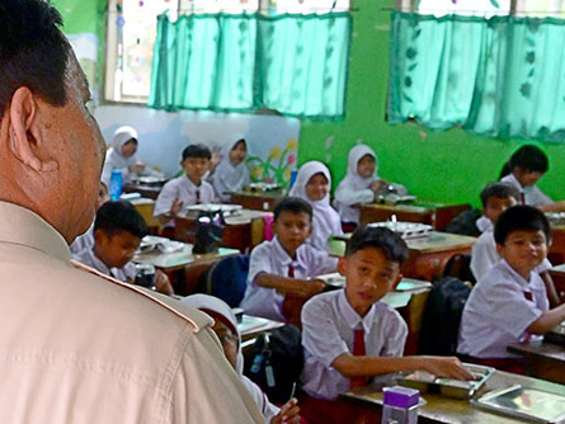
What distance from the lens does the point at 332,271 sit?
602 centimetres

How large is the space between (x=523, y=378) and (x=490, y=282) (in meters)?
0.94

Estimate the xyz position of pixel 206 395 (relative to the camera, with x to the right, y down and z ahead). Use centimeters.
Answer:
(-7, 16, 94)

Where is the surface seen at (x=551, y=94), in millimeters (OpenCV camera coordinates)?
(1947, -861, 8419)

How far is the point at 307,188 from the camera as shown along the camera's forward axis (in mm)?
7530

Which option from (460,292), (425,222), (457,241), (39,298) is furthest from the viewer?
(425,222)

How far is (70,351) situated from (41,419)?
0.07 metres

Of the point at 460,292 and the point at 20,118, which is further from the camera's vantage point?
the point at 460,292

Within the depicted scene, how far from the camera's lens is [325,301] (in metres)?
3.88

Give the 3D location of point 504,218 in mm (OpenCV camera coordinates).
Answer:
(884, 31, 4584)

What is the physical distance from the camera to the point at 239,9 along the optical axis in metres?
10.2

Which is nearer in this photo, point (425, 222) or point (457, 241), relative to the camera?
point (457, 241)

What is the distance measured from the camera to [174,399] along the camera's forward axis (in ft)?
3.04

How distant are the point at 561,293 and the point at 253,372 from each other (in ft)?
8.06

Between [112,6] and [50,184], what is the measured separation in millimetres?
10473

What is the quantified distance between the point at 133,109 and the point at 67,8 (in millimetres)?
1246

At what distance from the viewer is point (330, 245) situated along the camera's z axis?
6753 millimetres

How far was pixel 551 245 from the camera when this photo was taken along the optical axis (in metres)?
7.57

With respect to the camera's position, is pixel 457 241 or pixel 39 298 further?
pixel 457 241

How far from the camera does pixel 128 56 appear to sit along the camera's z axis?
11.2m

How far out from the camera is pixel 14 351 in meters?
0.92

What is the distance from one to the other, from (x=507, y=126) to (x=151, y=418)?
8012 millimetres

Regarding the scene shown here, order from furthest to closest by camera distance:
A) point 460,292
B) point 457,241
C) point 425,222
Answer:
point 425,222
point 457,241
point 460,292
